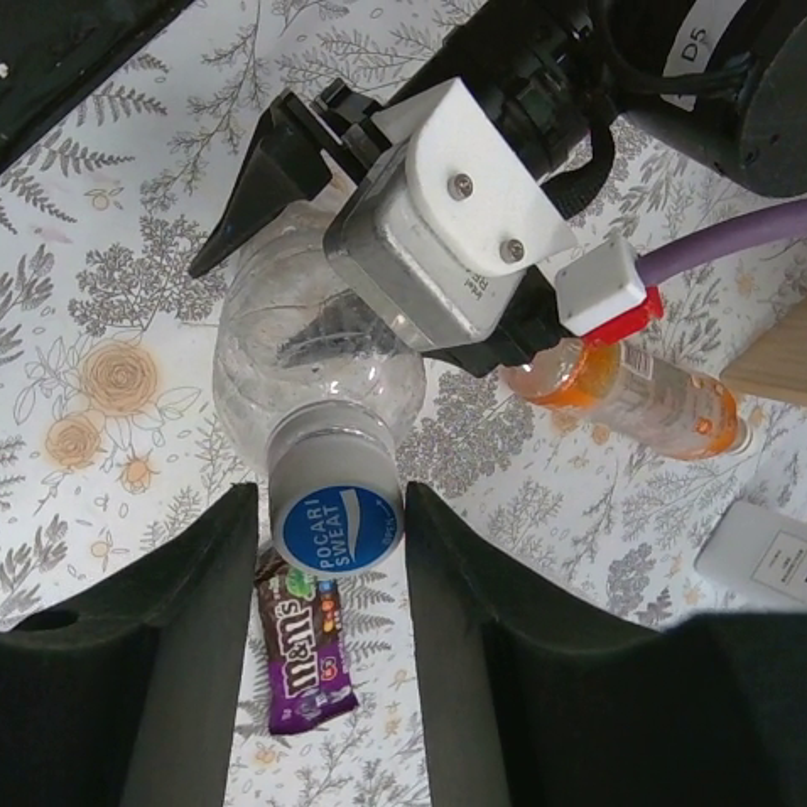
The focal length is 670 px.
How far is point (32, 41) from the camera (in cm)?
30.8
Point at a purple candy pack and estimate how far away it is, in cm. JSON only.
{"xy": [299, 606], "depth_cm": 41.0}
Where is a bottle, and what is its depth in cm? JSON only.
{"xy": [671, 409], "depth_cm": 43.3}
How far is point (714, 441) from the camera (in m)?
0.455
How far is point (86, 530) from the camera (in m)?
0.367
